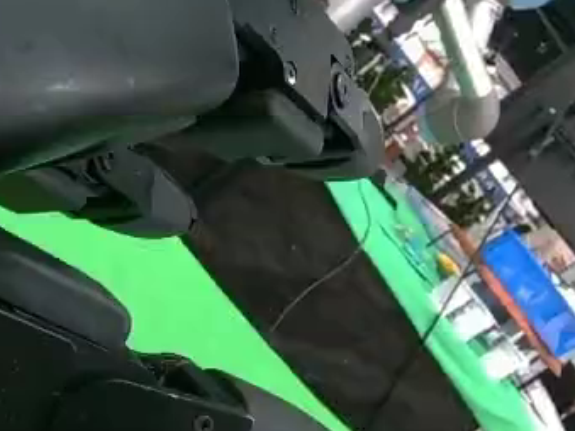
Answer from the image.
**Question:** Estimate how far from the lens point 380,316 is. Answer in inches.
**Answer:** approximately 41.6 inches

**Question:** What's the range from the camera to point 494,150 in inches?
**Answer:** approximately 103.8 inches

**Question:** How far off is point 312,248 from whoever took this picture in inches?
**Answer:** approximately 40.7 inches

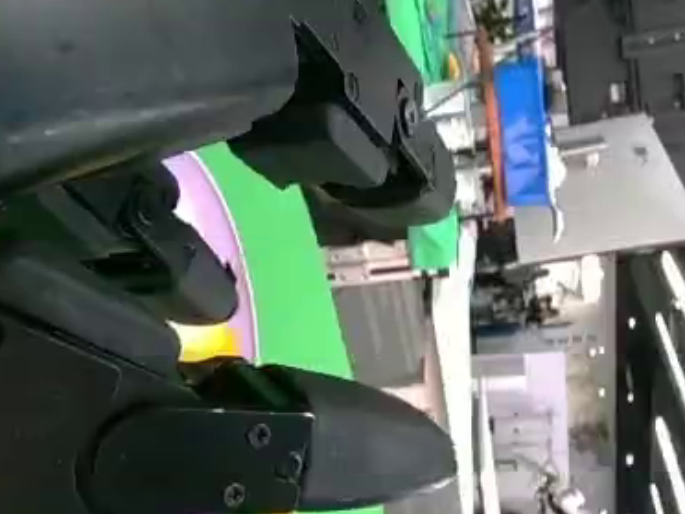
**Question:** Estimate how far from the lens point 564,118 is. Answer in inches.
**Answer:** approximately 102.1 inches

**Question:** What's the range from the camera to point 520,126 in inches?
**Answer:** approximately 47.2 inches

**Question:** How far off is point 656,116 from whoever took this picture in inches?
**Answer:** approximately 93.9 inches

